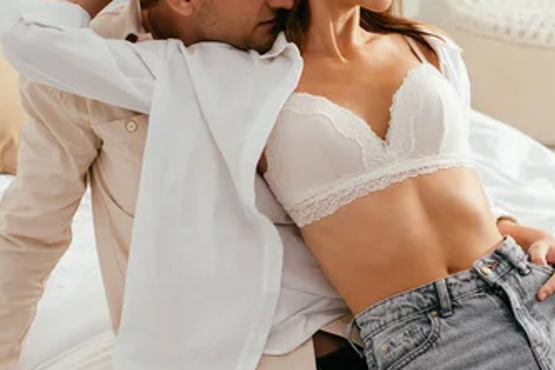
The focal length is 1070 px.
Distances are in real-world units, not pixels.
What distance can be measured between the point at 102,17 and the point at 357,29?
37 cm

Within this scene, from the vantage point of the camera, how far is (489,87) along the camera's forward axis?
3.29 m

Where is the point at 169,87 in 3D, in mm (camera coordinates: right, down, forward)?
(-139, -126, 1387)

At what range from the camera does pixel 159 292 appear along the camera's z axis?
1373 millimetres

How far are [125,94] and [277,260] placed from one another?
29 centimetres

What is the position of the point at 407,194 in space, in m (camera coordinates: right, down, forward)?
(0.17, 0.01, 1.42)

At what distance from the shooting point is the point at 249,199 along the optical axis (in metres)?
1.37

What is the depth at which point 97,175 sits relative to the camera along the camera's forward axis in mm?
1475

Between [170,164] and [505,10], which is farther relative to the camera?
[505,10]

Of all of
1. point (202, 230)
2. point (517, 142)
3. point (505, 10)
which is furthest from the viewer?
point (505, 10)

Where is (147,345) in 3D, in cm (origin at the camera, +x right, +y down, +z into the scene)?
(-17, 21, 139)

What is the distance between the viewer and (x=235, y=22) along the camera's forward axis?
57.6 inches

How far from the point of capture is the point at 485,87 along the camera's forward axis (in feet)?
10.8

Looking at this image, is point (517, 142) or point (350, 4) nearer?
point (350, 4)

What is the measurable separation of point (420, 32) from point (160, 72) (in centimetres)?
45

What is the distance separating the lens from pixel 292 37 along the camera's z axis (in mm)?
1497

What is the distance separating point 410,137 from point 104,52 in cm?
42

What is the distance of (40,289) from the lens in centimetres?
151

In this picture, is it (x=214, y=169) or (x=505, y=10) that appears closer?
(x=214, y=169)

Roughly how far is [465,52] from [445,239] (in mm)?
1995

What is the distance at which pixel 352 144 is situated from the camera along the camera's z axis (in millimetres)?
1404

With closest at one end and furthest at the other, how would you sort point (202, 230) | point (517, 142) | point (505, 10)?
1. point (202, 230)
2. point (517, 142)
3. point (505, 10)

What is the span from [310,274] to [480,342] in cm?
25
